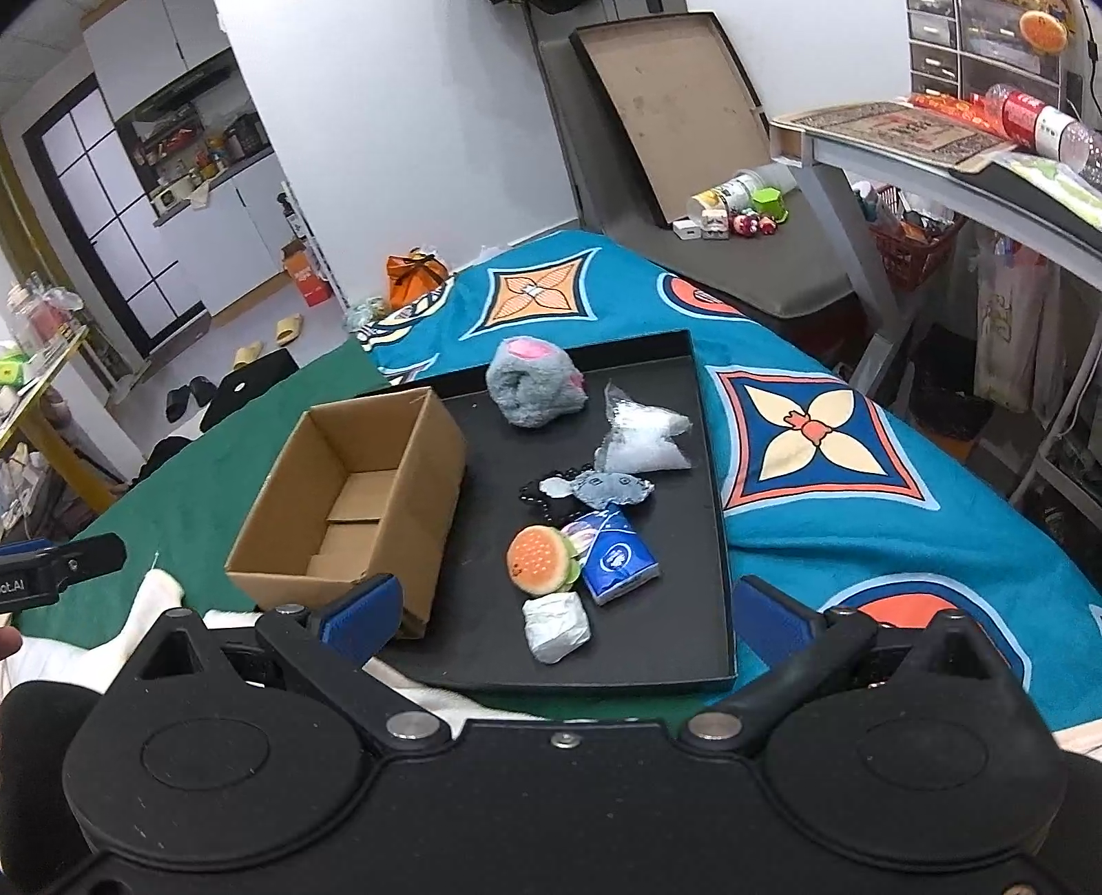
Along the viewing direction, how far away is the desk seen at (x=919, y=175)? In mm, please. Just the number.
282

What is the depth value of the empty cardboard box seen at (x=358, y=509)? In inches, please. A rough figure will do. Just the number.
19

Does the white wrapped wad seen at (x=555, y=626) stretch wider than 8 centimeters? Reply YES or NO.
NO

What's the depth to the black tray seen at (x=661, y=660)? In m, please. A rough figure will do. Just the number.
0.32

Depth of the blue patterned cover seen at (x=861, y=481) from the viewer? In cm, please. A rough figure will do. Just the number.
37

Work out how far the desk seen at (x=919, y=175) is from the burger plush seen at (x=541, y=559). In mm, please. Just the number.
418

